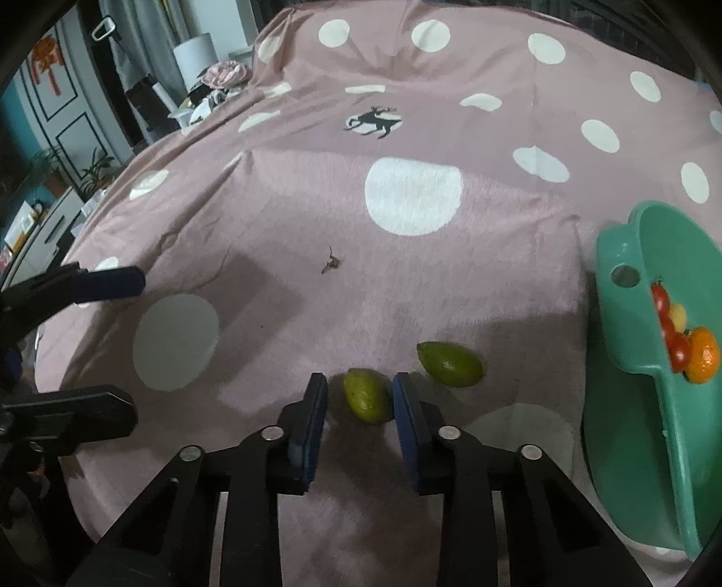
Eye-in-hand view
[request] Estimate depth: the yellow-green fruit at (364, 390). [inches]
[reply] The estimated depth of the yellow-green fruit at (364, 390) from the camera is 4.5 in.
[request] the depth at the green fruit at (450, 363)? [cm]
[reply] The green fruit at (450, 363) sits 11.8 cm from the camera.
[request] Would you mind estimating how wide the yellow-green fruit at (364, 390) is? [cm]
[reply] The width of the yellow-green fruit at (364, 390) is 1.8 cm.
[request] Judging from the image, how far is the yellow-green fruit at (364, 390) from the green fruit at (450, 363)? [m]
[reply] From the yellow-green fruit at (364, 390) to the green fruit at (450, 363) it is 0.040 m.
